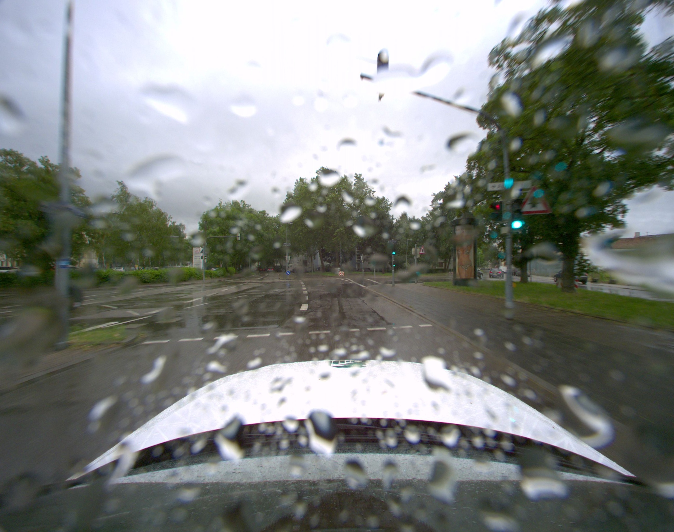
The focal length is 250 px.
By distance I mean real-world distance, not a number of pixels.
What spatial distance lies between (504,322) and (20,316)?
31.6 metres

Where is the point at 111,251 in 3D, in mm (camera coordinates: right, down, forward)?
(-29786, -1638, 32612)

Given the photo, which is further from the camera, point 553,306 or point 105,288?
point 105,288

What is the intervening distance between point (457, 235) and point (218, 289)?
17.2 metres

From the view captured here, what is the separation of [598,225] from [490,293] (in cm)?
535

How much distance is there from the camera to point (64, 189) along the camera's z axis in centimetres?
495

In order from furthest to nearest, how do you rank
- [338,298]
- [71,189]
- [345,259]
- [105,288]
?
1. [345,259]
2. [105,288]
3. [338,298]
4. [71,189]

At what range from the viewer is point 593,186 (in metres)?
9.65

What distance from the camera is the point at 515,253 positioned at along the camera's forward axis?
20528 mm

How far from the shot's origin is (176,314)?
877cm

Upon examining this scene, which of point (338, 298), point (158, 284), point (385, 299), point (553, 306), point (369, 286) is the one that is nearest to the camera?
point (553, 306)

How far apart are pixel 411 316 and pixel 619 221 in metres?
9.58

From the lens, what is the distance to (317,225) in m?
45.6

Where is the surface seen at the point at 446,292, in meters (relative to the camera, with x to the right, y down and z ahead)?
(5.54, 1.45, 13.30)

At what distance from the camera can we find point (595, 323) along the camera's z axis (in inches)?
231

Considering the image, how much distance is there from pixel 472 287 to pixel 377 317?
824 centimetres

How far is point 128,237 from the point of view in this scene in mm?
32180

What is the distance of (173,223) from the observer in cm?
6869

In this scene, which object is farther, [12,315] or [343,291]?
[343,291]

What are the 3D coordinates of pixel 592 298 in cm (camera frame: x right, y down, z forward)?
(991, 133, 998)

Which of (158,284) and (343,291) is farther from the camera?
(343,291)

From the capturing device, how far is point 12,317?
19.4 m

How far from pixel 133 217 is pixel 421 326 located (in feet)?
125
